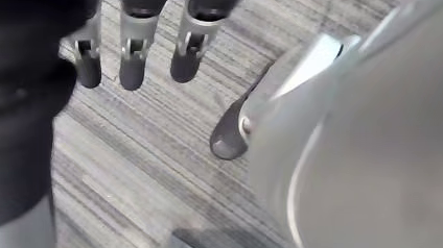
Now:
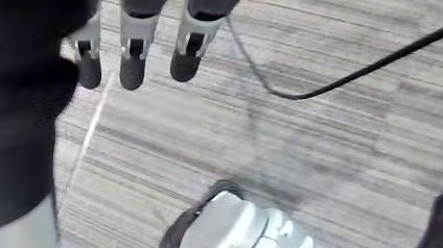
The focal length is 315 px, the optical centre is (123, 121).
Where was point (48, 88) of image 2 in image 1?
on the gripper
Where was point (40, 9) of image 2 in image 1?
on the gripper
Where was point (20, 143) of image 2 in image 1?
on the gripper
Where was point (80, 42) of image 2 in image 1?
on the gripper
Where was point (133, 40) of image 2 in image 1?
on the gripper
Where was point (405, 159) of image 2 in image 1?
out of view
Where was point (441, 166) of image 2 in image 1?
out of view
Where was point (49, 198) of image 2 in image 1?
on the gripper
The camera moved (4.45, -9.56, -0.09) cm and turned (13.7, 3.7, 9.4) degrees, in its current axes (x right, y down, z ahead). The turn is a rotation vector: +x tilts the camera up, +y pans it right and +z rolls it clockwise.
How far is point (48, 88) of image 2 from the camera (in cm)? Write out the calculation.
In image 1: it moves with the camera, so can't triangulate
Estimated depth ≈ 5.4 cm
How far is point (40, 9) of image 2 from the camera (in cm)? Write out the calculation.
In image 1: it moves with the camera, so can't triangulate
Estimated depth ≈ 4.7 cm
